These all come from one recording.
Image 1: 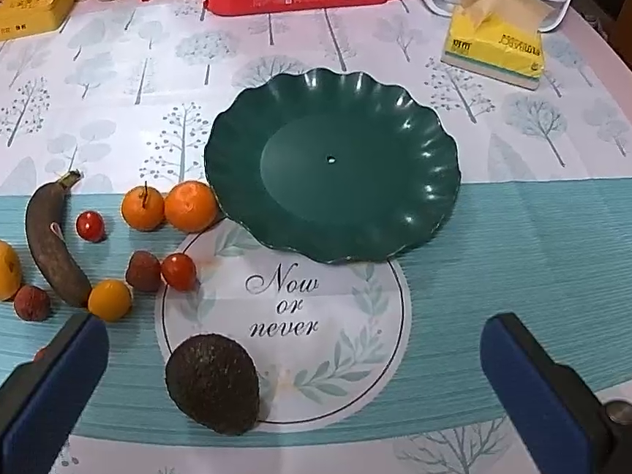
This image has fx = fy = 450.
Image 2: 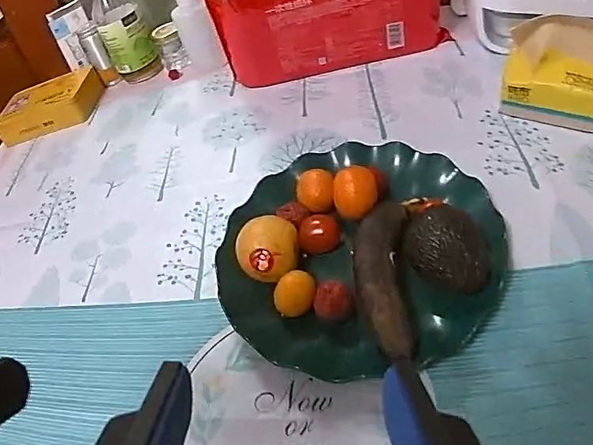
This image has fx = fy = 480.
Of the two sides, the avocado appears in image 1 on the left.
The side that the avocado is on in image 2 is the right.
